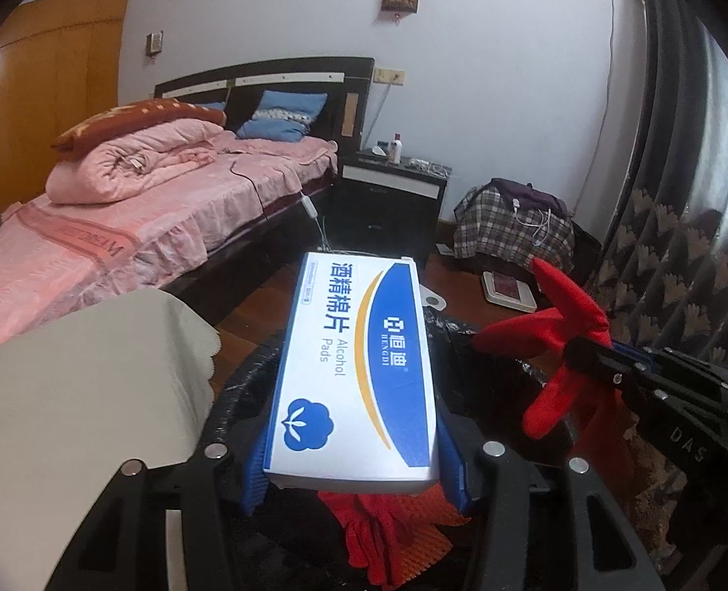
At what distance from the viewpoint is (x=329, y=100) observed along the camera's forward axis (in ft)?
4.736

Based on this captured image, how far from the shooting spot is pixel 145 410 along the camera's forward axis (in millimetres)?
208

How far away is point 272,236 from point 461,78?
1270 millimetres

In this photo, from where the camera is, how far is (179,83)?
1.607 meters

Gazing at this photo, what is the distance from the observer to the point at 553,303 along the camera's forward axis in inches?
5.76

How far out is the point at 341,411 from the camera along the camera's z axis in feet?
0.304

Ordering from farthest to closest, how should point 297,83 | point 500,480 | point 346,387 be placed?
point 297,83
point 346,387
point 500,480

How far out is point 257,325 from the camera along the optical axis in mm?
1032

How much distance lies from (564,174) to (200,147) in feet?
5.963

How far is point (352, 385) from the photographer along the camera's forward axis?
3.92 inches

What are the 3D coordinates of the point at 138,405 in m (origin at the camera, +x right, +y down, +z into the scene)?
(-0.210, 0.099, 0.208)

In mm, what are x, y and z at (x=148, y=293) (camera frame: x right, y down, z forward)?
(-293, -7, 336)

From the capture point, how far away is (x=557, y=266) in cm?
130.0

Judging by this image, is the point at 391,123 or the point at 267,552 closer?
the point at 267,552

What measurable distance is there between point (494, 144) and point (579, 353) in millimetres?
1599

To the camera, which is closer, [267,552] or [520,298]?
[267,552]

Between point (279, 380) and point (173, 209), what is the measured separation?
87.2cm
